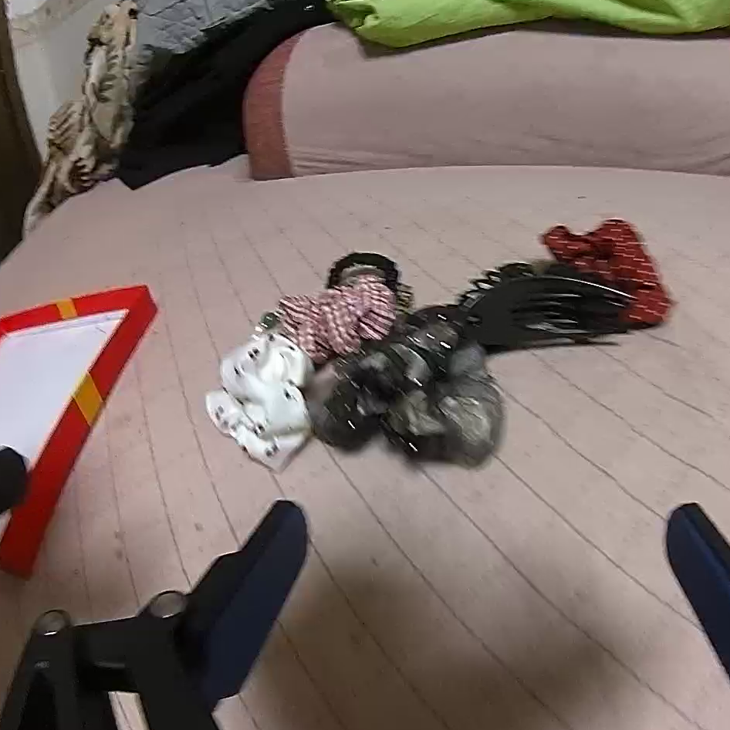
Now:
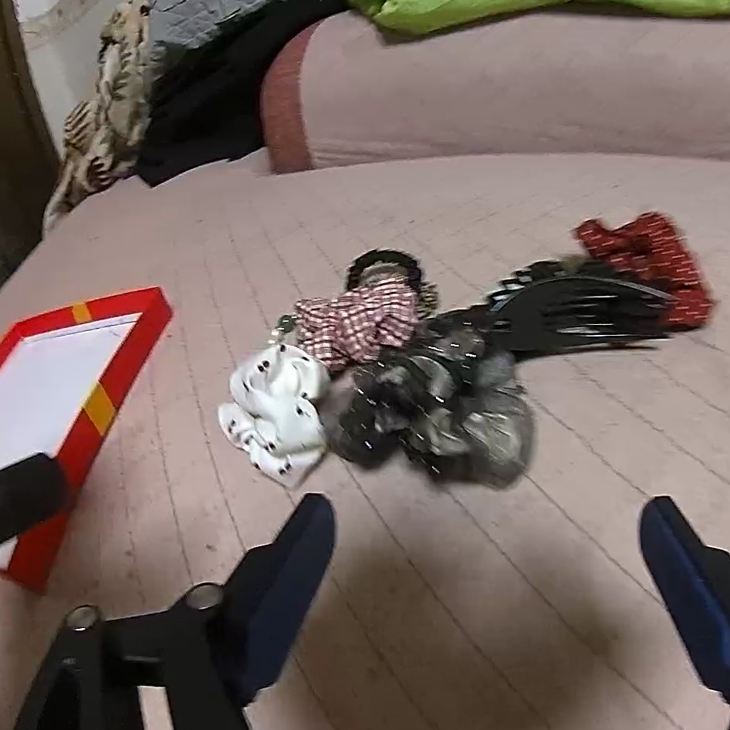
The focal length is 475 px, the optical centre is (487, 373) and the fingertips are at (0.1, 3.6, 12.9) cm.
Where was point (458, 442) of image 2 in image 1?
[434, 423]
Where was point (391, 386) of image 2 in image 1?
[373, 372]
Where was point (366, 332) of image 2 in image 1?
[347, 326]
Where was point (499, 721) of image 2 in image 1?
[478, 684]
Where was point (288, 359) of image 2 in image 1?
[275, 349]
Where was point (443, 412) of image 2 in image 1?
[420, 395]
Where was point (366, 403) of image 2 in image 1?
[350, 386]
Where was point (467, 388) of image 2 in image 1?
[442, 375]
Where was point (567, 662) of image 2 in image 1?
[542, 629]
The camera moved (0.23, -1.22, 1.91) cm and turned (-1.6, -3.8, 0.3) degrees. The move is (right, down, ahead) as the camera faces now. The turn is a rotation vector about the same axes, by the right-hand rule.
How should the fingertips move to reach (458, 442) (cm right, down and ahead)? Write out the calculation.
Match in image 1: (434, 423)
Lens distortion: small
Corrected for the turn = (434, 423) rotated by (1.6, 3.8, -0.3) degrees = (466, 410)
Disparity in y = 410 - 442 = -32 px
Pixels from centre = 410 - 373 = 37 px
Depth = (focal length * move down - pixels from centre * move ahead) / disparity = (475 * (-1.22) - 37 * 1.91) / (-32) = (-579.5 - 70.67) / (-32) = -650.17 / (-32) = 20.3 cm
Right of the camera = (x - centre x) * depth / focal length = (458 - 487) * 20.3 / 475 = -1.2 cm
Down from the camera = (y - centre y) * depth / focal length = (442 - 373) * 20.3 / 475 = 2.9 cm
Offset = (right, down, depth) - fingertips = (-1.2, 2.9, 20.3) - (0.1, 3.6, 12.9) = (-1.3, -0.7, 7.4) cm
Between the fingers? no
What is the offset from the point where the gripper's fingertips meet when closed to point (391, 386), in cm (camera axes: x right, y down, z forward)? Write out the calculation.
Match in image 1: (373, 372)
Lens distortion: small
Corrected for the turn = (373, 372) rotated by (1.6, 3.8, -0.3) degrees = (406, 359)
Disparity in y = 359 - 386 = -27 px
Pixels from centre = 359 - 373 = -14 px
Depth = (focal length * move down - pixels from centre * move ahead) / disparity = (475 * (-1.22) - (-14) * 1.91) / (-27) = (-579.5 - (-26.74)) / (-27) = -552.76 / (-27) = 20.5 cm
Right of the camera = (x - centre x) * depth / focal length = (391 - 487) * 20.5 / 475 = -4.1 cm
Down from the camera = (y - centre y) * depth / focal length = (386 - 373) * 20.5 / 475 = 0.6 cm
Offset = (right, down, depth) - fingertips = (-4.1, 0.6, 20.5) - (0.1, 3.6, 12.9) = (-4.2, -3.0, 7.6) cm
Between the fingers? no
